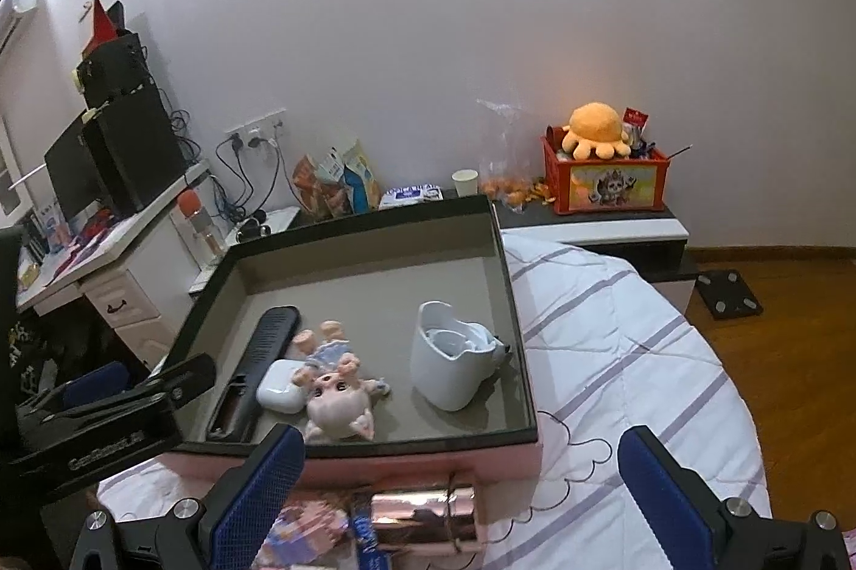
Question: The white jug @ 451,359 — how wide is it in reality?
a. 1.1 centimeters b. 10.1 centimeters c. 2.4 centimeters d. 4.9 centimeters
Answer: d

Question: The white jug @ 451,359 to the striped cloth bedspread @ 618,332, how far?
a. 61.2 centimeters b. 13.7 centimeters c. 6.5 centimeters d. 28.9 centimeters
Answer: b

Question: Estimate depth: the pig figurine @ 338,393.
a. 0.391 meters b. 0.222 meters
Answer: b

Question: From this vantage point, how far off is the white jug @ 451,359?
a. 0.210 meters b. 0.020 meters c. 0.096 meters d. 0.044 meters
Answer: a

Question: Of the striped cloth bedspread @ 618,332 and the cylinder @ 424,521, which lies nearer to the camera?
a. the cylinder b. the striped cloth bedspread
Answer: a

